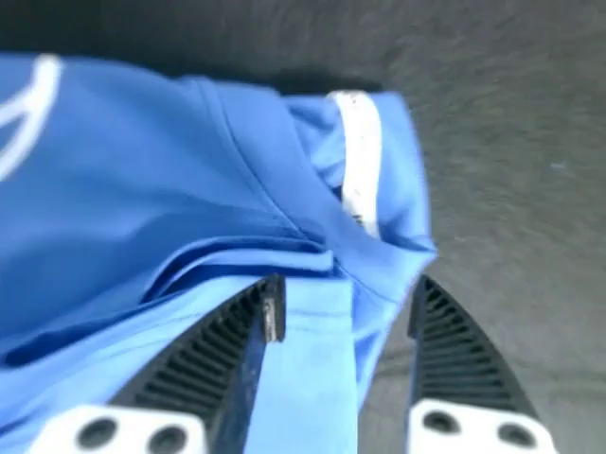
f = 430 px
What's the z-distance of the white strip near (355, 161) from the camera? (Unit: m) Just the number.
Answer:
0.146
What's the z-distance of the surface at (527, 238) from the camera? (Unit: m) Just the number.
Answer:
0.169
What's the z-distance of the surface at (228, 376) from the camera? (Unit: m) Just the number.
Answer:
0.092
